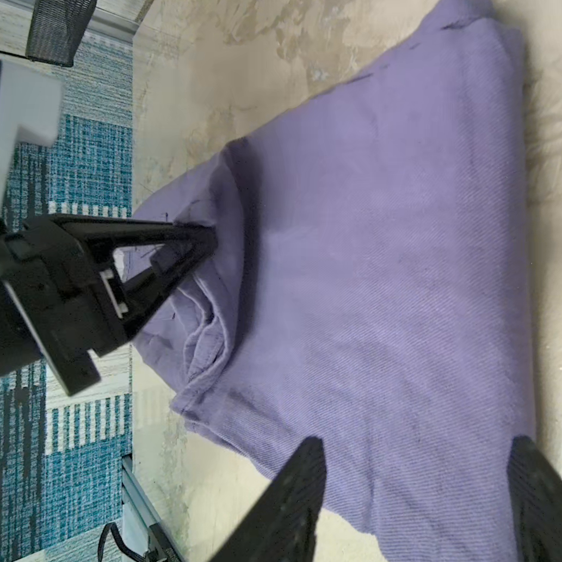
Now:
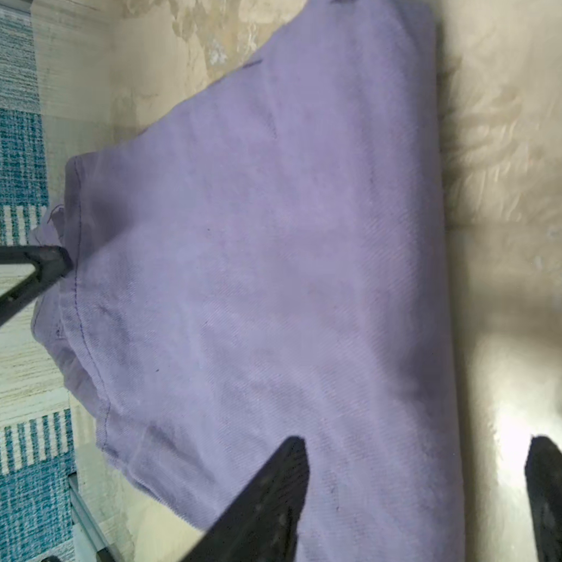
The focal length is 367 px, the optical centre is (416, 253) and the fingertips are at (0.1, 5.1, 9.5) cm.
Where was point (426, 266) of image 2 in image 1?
[514, 227]
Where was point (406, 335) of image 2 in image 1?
[496, 281]
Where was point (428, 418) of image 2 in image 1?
[512, 349]
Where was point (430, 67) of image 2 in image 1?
[520, 76]
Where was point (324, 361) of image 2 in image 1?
[411, 316]
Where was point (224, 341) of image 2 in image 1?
[310, 310]
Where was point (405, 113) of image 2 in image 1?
[502, 110]
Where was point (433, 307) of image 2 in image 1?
[518, 261]
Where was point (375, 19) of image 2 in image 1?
[481, 40]
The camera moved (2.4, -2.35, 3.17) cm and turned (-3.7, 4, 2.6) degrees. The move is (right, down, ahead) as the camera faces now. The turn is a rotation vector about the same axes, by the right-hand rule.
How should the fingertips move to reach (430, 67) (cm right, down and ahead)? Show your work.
Same point in image 1: (520, 76)
Lens distortion: small
With the camera's turn undone = (520, 76) rotated by (3.7, -4, -2.6) degrees = (487, 45)
Shift in x = 487 - 430 = 57 px
Pixels from centre = 487 - 416 = 71 px
Depth = (focal length * move right - pixels from centre * move ahead) / shift = (367 * 2.4 - 71 * 3.17) / 57 = (880.8 - 225.07) / 57 = 655.73 / 57 = 11.5 cm
Right of the camera: about 0.4 cm
Down from the camera: about -5.4 cm
From the fingertips = (right, down, depth) - fingertips = (0.4, -5.4, 11.5) - (0.1, 5.1, 9.5) = (0.3, -10.5, 2.0) cm
Between the fingers? no
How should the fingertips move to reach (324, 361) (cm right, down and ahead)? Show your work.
Same point in image 1: (411, 316)
Lens distortion: small
With the camera's turn undone = (411, 316) rotated by (3.7, -4, -2.6) degrees = (388, 293)
Shift in y = 293 - 361 = -68 px
Pixels from centre = 293 - 253 = 40 px
Depth = (focal length * move down - pixels from centre * move ahead) / shift = (367 * (-2.35) - 40 * 3.17) / (-68) = (-862.45 - 126.8) / (-68) = -989.25 / (-68) = 14.5 cm
Right of the camera: about -3.6 cm
Down from the camera: about 4.0 cm
From the fingertips = (right, down, depth) - fingertips = (-3.6, 4.0, 14.5) - (0.1, 5.1, 9.5) = (-3.7, -1.1, 5.0) cm
Between the fingers? no
